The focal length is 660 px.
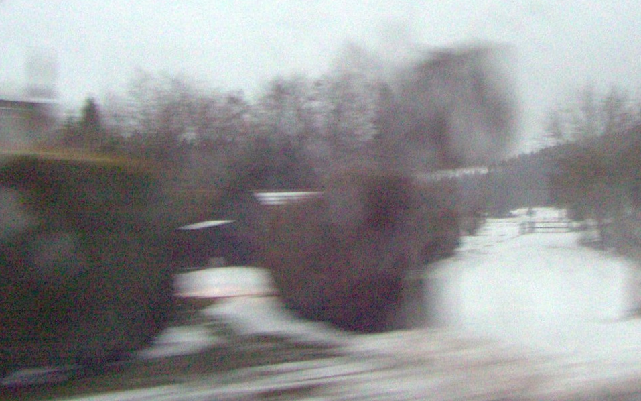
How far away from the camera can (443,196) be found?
7278mm

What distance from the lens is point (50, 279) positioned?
19.3 ft

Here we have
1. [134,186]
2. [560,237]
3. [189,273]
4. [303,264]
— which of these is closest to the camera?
[134,186]

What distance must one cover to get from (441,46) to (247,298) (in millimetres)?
8998

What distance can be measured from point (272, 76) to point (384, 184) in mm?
56323

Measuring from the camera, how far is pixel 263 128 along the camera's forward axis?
3308 centimetres

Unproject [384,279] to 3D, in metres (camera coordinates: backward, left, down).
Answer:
(-7.93, -0.78, 0.91)

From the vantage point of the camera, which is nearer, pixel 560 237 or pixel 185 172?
pixel 185 172

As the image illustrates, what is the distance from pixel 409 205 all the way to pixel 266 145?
25.5 m

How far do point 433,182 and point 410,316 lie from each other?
1.77 m

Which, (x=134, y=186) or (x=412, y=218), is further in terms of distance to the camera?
(x=412, y=218)

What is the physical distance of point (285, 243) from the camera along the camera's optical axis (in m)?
12.8

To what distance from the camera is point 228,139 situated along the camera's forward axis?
31.8m

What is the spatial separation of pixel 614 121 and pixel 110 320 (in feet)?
124

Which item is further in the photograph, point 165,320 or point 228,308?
point 228,308

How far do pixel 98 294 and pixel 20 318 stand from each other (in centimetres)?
78

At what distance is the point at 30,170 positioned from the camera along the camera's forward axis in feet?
18.7

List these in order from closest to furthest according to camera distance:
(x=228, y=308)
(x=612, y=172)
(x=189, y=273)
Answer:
1. (x=189, y=273)
2. (x=228, y=308)
3. (x=612, y=172)

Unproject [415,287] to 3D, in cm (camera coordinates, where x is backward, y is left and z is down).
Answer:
(-807, -118, 103)

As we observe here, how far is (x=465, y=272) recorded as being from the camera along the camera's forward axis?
22.9 metres

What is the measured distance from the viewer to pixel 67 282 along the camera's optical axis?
598cm

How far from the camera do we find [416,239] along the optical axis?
318 inches

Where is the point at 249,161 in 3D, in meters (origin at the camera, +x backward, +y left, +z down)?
(-32.80, 3.45, -1.82)
